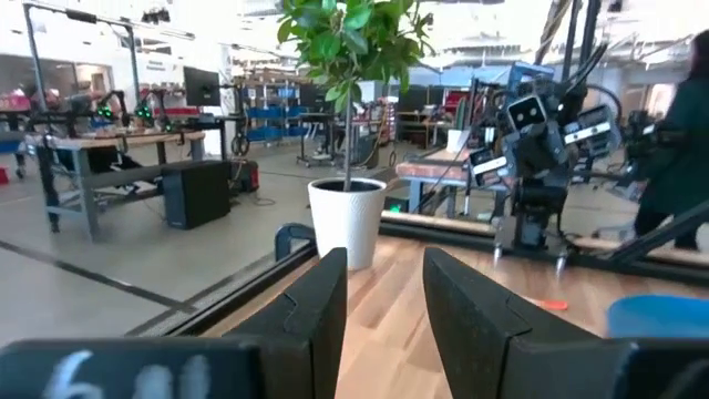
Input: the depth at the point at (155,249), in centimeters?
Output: 296.5 centimeters or so.
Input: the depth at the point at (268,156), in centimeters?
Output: 659.8 centimeters or so.
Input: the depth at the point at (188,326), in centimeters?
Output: 42.6 centimeters or so.
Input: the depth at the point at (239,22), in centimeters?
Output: 548.2 centimeters or so.
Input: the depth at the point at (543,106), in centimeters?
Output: 48.1 centimeters or so.
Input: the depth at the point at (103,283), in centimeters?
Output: 238.2 centimeters or so.
